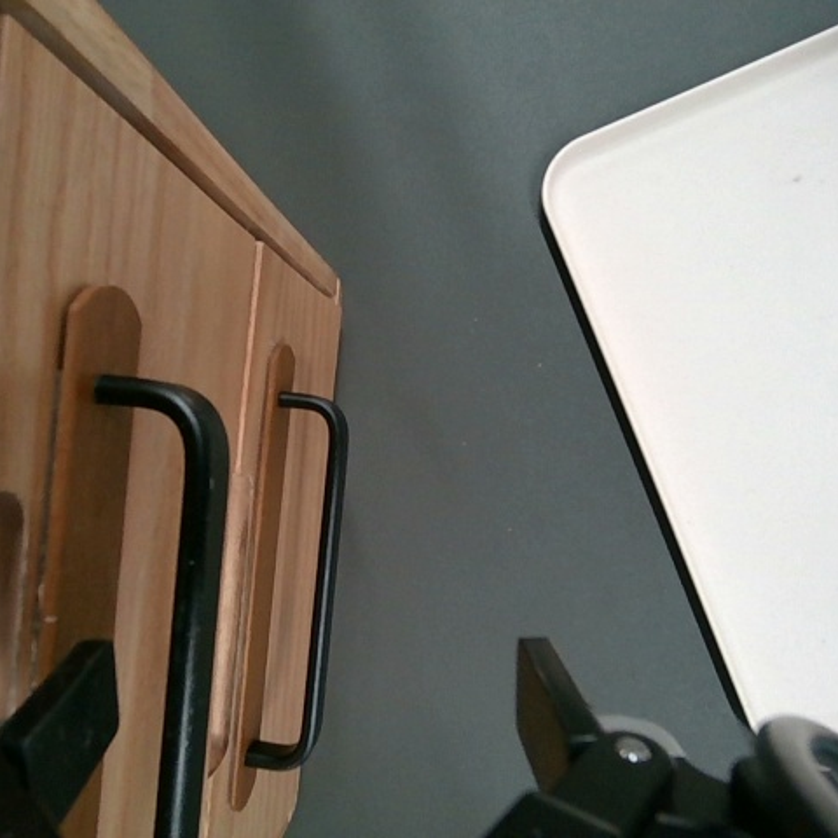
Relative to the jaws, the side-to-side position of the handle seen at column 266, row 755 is 3 centimeters left.
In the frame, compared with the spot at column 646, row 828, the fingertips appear higher.
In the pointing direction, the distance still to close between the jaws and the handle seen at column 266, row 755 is 13 centimeters.
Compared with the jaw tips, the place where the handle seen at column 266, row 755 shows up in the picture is lower.
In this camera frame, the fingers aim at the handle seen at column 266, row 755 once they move down.
